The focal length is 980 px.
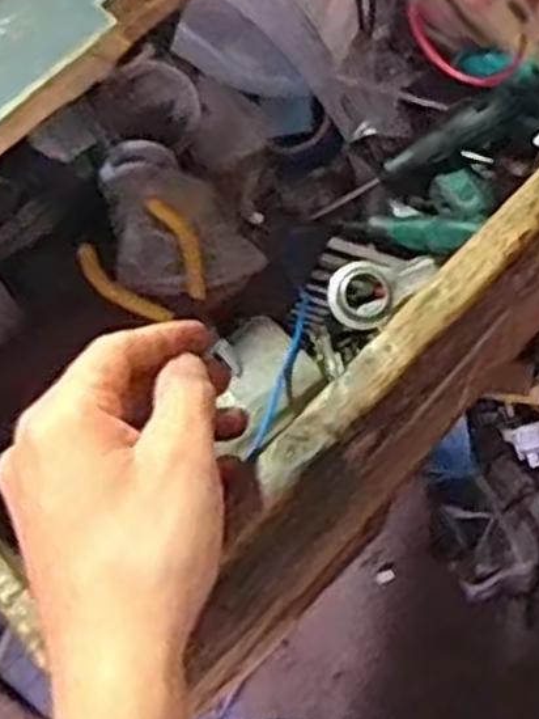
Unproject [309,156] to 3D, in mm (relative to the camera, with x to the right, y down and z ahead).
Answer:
(25, -122, 581)

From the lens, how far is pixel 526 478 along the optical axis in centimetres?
112.7

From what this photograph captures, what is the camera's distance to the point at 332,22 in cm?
51.8

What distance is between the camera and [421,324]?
40.9cm

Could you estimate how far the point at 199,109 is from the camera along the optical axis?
577 millimetres

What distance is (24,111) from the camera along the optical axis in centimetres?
40.0

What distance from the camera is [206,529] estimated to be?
345 millimetres

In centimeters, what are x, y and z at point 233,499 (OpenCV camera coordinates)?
(-1.4, 5.8, 42.2)

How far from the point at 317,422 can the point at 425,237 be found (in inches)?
5.92

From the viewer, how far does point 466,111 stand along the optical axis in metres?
0.507

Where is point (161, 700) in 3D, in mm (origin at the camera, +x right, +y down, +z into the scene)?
(-32, 105, 321)

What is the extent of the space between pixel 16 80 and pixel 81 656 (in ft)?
0.740

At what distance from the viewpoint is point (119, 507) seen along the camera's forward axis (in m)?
0.337

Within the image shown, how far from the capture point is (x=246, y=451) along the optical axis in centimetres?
46.4
